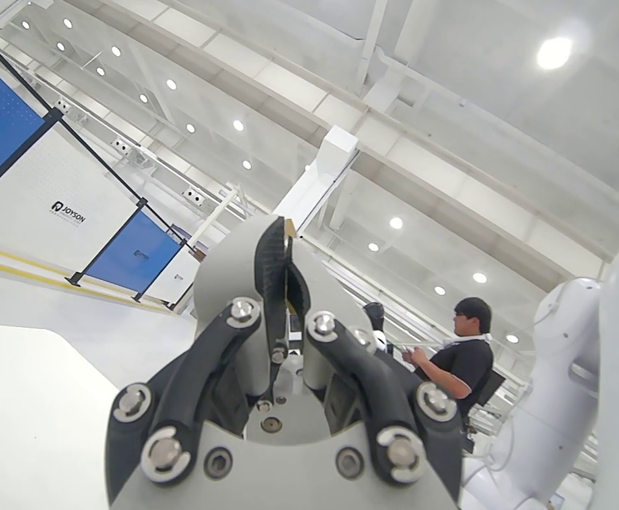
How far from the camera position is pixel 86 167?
2.435 meters

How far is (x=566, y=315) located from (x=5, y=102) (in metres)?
2.697

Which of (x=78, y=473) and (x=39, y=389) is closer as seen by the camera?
(x=78, y=473)

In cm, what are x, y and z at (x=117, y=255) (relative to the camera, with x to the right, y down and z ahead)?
(-221.3, 1.0, 342.5)

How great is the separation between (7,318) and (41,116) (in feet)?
4.369

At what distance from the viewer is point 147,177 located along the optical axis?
20.777ft

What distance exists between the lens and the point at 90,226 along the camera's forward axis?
2867 millimetres

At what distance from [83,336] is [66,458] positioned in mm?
2341

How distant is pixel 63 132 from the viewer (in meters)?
2.089

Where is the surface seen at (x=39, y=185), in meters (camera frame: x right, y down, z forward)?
(-2.049, -0.523, 2.162)

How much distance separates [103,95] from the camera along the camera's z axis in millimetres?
6333

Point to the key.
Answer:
(290, 226)

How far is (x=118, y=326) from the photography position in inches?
114.31

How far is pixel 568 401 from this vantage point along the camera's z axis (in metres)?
0.385

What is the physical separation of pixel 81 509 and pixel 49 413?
160 mm

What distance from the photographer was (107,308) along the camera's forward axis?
312.6cm
